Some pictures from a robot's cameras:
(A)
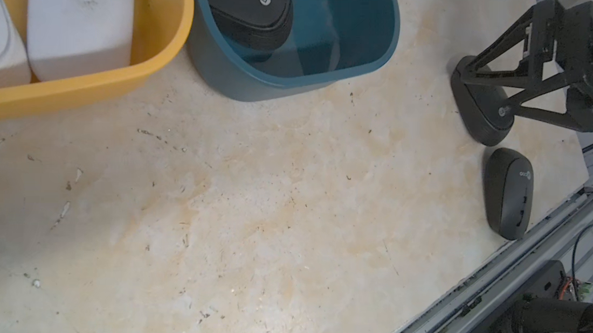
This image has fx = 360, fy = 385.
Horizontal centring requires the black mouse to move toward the left.
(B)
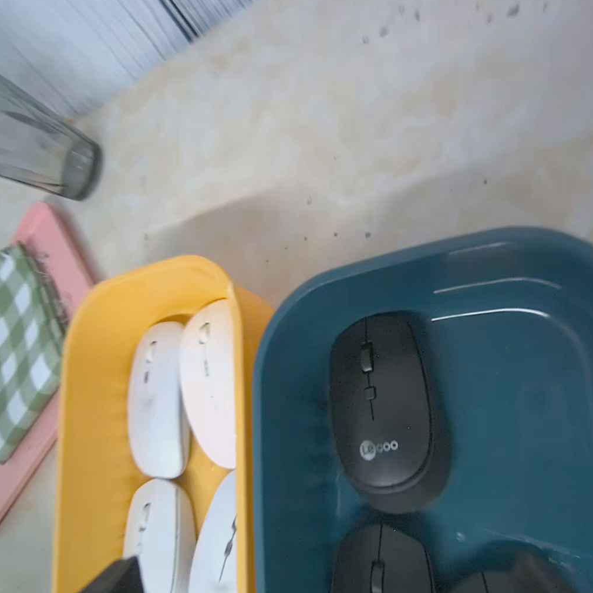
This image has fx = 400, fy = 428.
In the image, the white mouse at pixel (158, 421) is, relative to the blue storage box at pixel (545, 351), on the left.
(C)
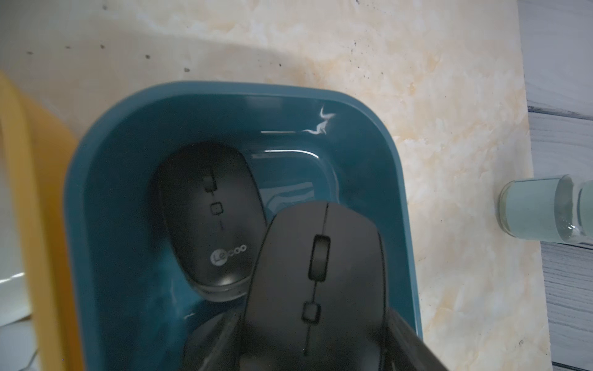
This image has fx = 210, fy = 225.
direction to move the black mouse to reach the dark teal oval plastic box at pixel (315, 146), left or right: right
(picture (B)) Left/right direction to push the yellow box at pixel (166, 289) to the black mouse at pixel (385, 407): right.
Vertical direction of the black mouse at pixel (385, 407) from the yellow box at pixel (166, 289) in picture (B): down
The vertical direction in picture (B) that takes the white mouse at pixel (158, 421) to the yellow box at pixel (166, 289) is up.
